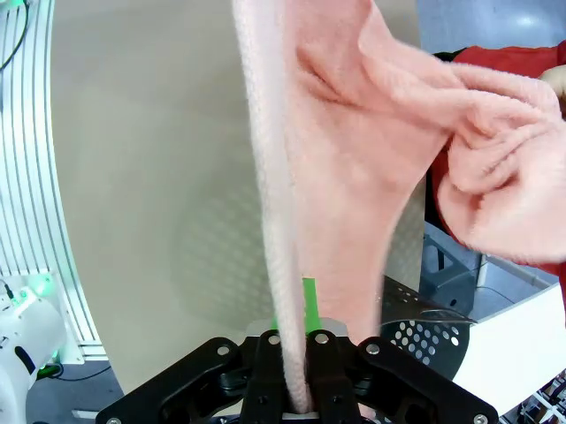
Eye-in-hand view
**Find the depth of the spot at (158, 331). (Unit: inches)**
The spot at (158, 331) lies at roughly 19.3in from the camera.

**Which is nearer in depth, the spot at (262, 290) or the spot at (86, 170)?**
The spot at (262, 290) and the spot at (86, 170) differ in depth, and the closer of them is the spot at (86, 170).

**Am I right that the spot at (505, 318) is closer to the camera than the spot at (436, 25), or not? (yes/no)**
Yes.

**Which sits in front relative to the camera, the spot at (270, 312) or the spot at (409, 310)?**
Between the spot at (409, 310) and the spot at (270, 312), the nearer to the camera turns out to be the spot at (409, 310).

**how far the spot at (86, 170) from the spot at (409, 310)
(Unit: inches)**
The spot at (86, 170) and the spot at (409, 310) are 18.6in apart.

